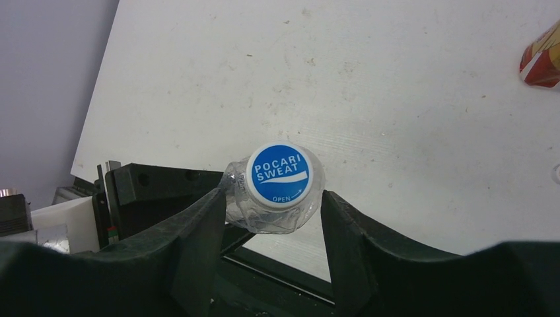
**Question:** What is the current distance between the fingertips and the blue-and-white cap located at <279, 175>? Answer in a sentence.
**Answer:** Measured at the fingertips, my distance to the blue-and-white cap located at <279, 175> is 2.7 cm.

